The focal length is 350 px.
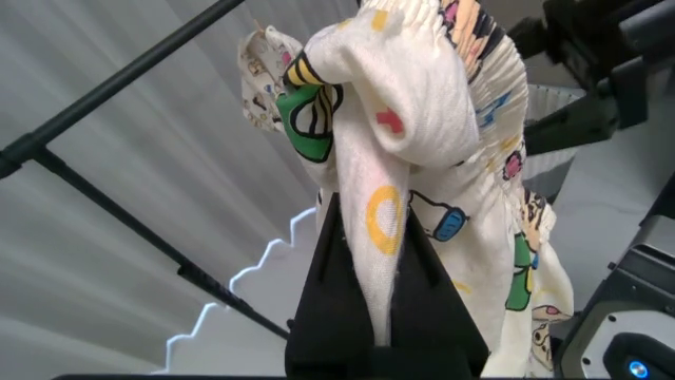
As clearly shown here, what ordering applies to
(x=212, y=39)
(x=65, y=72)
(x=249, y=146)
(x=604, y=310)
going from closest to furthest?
(x=604, y=310), (x=65, y=72), (x=212, y=39), (x=249, y=146)

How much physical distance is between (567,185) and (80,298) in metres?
1.799

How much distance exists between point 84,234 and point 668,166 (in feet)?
6.579

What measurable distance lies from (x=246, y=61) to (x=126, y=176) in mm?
667

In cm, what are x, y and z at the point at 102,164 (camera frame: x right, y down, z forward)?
(-72.7, -8.9, 105.4)

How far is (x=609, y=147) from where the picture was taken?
1.328 metres

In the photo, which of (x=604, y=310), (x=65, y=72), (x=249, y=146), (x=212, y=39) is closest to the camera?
(x=604, y=310)

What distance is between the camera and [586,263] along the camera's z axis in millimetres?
1098

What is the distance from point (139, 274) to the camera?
4.133 feet

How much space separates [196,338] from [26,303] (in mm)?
624

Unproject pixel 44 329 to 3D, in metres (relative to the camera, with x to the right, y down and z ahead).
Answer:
(-0.934, 0.440, 1.083)

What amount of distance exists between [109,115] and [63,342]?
0.781m

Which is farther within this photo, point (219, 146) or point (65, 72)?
point (219, 146)

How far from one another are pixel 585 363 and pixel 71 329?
1.428 metres

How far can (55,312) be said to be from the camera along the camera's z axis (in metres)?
1.097

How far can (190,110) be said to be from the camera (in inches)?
46.05

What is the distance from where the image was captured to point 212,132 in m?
1.253

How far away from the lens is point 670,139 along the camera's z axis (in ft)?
4.134

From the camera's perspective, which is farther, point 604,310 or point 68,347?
point 68,347

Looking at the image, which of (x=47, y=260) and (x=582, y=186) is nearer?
(x=47, y=260)

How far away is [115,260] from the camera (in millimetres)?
1176

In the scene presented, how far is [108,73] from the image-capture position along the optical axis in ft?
3.163

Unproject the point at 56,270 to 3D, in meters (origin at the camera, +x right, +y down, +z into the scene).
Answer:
(-0.880, 0.246, 1.062)
